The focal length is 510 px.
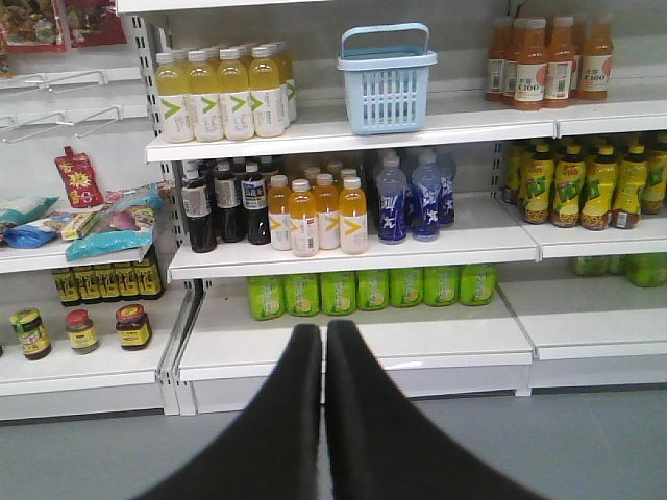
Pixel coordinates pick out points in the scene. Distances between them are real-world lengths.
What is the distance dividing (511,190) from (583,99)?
0.977 feet

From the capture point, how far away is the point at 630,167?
122.0 cm

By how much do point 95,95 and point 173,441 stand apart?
933 millimetres

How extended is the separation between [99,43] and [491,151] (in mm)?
1105

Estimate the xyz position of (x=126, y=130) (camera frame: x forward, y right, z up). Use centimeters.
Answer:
(144.9, -54.6, 28.3)

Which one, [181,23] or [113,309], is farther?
[113,309]

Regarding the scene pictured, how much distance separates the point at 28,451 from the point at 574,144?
1.538m

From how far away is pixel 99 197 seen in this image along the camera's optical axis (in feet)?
4.970

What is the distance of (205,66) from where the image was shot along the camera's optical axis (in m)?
1.075

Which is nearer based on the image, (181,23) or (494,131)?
(494,131)

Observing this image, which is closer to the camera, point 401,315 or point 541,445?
point 541,445

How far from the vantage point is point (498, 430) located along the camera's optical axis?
1254mm

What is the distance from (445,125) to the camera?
1.145 meters

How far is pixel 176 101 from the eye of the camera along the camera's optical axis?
1095mm

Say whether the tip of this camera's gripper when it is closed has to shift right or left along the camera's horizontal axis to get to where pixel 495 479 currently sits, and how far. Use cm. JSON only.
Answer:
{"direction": "right", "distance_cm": 2.1}

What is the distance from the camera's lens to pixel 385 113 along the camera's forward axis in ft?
3.513

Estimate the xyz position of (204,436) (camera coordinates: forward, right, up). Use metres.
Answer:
(1.303, -0.292, -0.518)

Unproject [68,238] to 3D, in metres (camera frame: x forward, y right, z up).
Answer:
(1.261, -0.616, -0.017)

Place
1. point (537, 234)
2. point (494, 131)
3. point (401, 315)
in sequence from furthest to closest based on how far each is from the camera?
point (401, 315), point (537, 234), point (494, 131)

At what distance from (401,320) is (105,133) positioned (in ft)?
3.222

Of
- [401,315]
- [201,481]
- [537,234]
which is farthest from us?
[401,315]

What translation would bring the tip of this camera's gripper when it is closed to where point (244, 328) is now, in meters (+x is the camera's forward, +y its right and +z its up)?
(1.320, -0.215, -0.244)

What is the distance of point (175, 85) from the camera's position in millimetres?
1087

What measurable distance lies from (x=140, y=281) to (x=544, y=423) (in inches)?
46.90

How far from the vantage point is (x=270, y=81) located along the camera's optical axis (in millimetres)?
1091

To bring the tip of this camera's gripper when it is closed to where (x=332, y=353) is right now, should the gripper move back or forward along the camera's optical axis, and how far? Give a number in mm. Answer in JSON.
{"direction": "back", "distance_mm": 20}

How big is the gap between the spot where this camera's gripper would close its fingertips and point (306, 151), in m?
1.026
